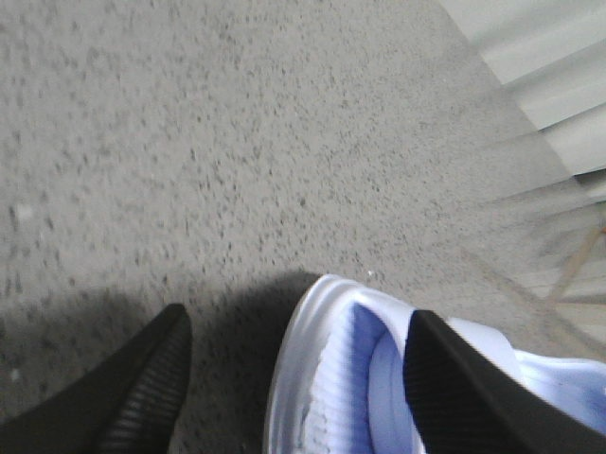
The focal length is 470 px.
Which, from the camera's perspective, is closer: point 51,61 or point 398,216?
point 51,61

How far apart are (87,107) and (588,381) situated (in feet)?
0.85

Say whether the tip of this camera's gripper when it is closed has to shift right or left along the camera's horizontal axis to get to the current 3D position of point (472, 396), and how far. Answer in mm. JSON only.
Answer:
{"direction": "right", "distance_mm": 29}

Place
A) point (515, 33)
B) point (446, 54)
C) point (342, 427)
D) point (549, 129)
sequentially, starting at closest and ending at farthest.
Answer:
point (342, 427)
point (446, 54)
point (515, 33)
point (549, 129)

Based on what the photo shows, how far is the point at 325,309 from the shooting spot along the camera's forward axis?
0.532 ft

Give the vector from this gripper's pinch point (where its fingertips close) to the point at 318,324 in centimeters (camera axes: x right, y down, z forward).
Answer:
(0.5, 0.6, 4.0)

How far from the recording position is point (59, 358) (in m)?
0.12

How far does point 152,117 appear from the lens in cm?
16.8

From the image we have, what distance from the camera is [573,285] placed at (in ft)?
1.83

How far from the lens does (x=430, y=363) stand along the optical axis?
0.328 ft

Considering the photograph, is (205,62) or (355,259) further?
(355,259)

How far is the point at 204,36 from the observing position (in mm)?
199

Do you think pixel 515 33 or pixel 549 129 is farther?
pixel 549 129

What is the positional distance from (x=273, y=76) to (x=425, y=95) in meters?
0.19

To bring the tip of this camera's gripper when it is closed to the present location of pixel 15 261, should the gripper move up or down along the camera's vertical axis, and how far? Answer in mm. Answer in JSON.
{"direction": "up", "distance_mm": 19}

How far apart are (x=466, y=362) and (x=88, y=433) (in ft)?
0.21

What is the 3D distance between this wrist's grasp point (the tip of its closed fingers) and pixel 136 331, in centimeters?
5.7

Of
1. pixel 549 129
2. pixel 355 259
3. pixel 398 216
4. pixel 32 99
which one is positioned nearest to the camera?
pixel 32 99

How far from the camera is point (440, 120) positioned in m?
0.39

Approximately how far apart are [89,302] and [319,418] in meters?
0.08

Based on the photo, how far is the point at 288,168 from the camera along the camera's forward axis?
21.8 cm

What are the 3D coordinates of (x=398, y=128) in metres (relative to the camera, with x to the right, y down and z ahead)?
(0.065, -0.055, 0.321)

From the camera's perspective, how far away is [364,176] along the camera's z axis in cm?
26.9

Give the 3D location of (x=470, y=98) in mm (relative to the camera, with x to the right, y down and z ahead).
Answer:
(163, -107, 460)

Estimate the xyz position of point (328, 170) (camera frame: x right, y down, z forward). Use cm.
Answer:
(1.3, -2.0, 24.3)

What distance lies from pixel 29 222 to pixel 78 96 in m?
0.04

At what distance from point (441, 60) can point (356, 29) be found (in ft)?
0.49
